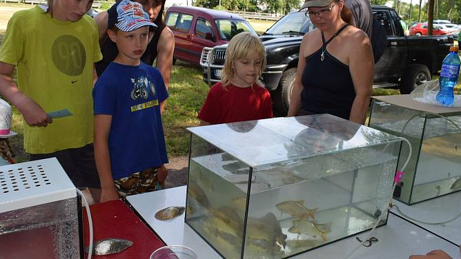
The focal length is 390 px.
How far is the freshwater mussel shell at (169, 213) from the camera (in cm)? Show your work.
Opposite edges: (155, 218), (185, 208)
True span ≈ 14.1 cm
Span in pixels = √((185 − 155)² + (218 − 208)²) = 32 px
Depth = focal length × true span / span in pixels = 390 × 14.1 / 32 = 171.8 cm
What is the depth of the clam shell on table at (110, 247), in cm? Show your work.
Opposite edges: (93, 248), (132, 244)
True span ≈ 14.7 cm
Span in pixels = √((132 − 93)² + (248 − 244)²) = 39 px
Depth = focal length × true span / span in pixels = 390 × 14.7 / 39 = 147.0 cm
